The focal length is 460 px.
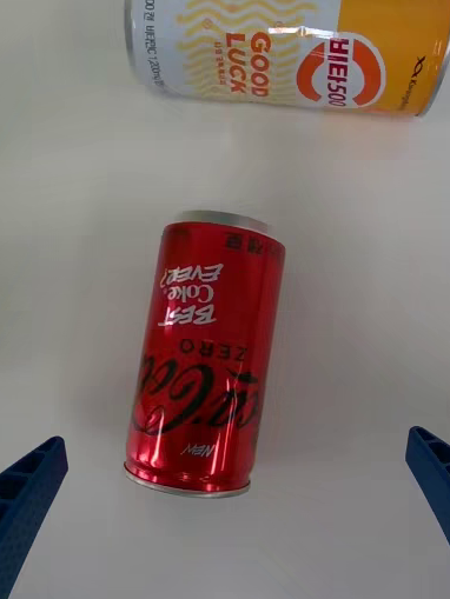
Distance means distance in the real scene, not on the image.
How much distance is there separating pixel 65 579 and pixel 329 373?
0.514 feet

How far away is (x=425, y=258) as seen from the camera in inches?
8.50

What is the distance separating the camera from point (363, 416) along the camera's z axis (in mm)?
209

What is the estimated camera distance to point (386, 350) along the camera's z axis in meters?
0.21

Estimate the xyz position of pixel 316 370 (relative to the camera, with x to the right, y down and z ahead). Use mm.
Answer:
(43, 33, 214)

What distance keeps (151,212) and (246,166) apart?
52mm

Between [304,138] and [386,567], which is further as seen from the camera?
[304,138]

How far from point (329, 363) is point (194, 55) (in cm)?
14.7

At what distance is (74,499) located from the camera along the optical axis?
8.55 inches

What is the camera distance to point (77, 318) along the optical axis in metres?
0.23

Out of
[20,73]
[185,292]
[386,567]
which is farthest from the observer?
[20,73]

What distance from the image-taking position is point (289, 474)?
20.9 centimetres

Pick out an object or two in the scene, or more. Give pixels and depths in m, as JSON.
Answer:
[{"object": "red can", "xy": [204, 354], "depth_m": 0.167}]

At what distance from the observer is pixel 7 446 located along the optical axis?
22.3 cm

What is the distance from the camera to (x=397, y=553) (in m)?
0.20

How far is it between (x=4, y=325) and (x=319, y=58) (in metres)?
0.19

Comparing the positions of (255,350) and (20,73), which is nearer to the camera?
(255,350)

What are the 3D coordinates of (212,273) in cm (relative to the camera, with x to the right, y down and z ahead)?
(-0.4, -0.9, 17.0)
